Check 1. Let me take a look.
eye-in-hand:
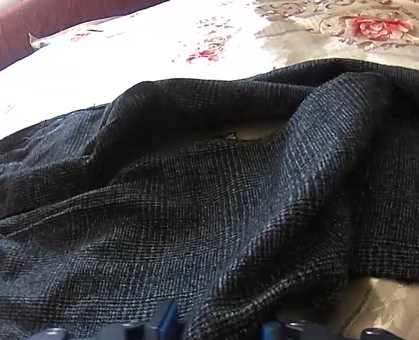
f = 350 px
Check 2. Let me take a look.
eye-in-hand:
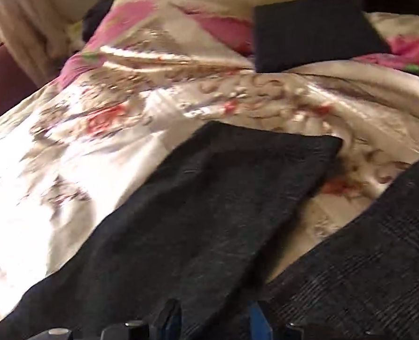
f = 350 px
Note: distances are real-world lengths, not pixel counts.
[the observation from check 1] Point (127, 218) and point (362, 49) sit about 0.35 metres from each other.
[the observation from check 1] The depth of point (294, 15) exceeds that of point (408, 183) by 0.35 metres.
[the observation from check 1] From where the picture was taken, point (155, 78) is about 0.46 metres away.
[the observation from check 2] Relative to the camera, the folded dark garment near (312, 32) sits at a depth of 0.42 metres.
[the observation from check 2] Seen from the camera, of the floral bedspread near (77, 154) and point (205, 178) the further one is the floral bedspread near (77, 154).
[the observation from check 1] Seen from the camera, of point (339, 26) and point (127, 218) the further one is point (339, 26).
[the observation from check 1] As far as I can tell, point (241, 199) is 0.21 metres from the camera.
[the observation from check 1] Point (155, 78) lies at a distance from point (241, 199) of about 0.30 metres.
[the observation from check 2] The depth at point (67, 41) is 1.89 metres.
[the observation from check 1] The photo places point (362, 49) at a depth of 0.39 metres.
